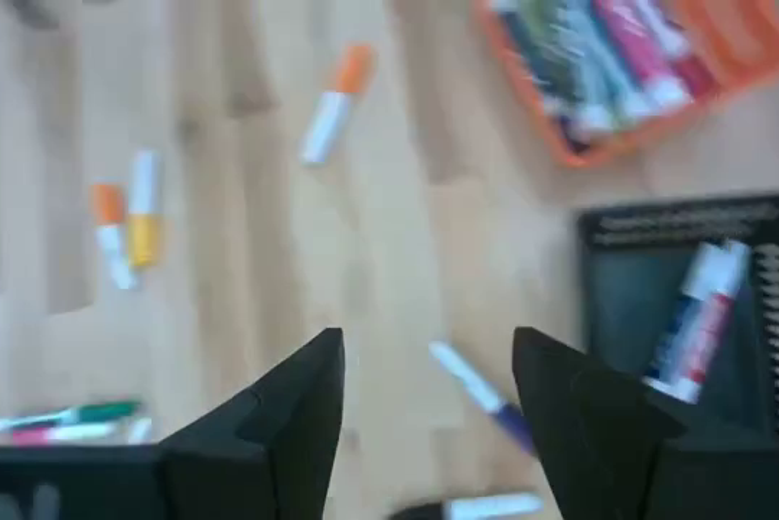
What lateral offset separates the black basket at [775, 382] from the gripper's fingertips in mm?

190 mm right, more or less.

